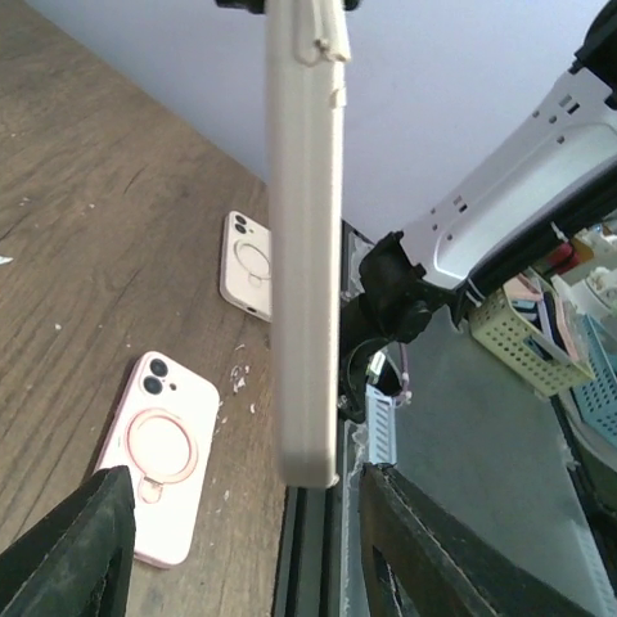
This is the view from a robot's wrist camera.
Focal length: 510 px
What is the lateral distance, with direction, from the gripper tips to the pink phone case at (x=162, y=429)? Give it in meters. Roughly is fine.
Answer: left: 0.06 m
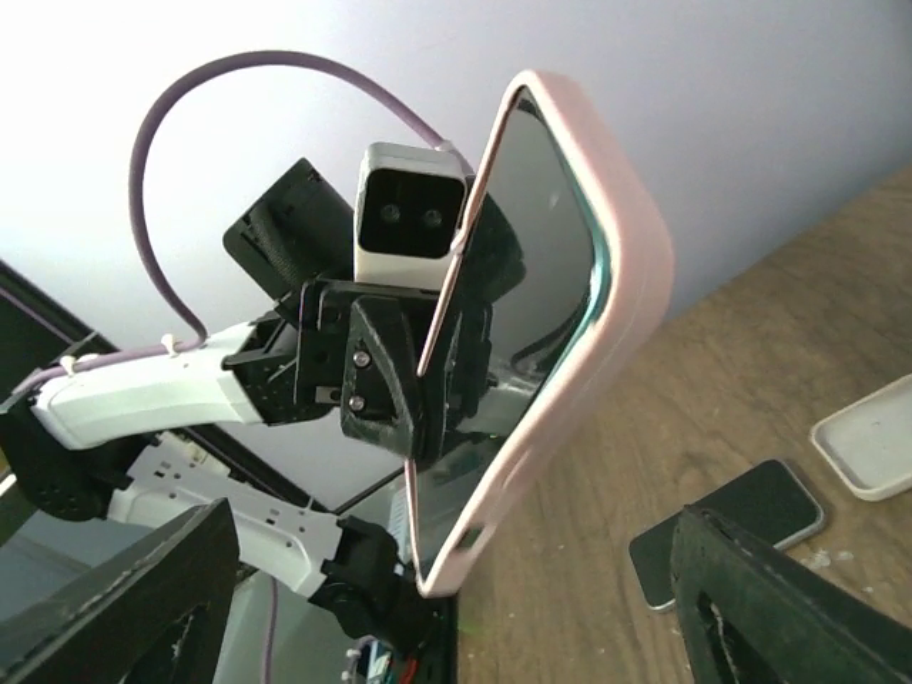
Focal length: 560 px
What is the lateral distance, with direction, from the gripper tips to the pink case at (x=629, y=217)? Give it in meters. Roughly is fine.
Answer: right: 0.03 m
